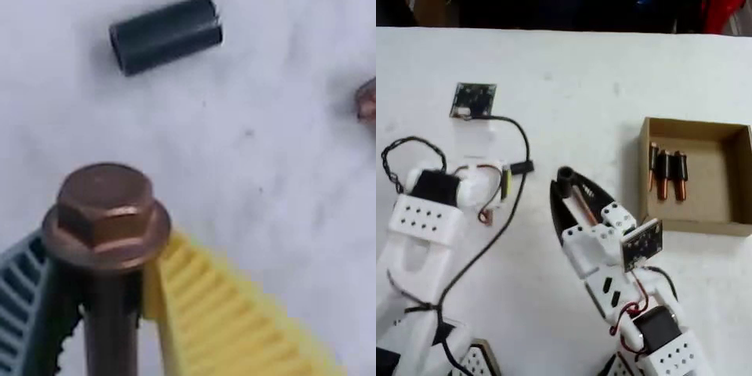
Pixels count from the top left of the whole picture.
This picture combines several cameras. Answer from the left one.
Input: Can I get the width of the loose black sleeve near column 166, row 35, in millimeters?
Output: It's about 17 mm across.
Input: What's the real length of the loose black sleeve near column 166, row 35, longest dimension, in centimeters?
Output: It comes to about 3.5 cm.
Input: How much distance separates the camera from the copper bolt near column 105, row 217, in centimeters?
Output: Its depth is about 10.8 cm.
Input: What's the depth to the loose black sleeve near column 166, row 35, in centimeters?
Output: Looks like 21.6 cm.
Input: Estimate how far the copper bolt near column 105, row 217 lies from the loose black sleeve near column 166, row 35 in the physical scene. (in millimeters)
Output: It comes to 117 mm.
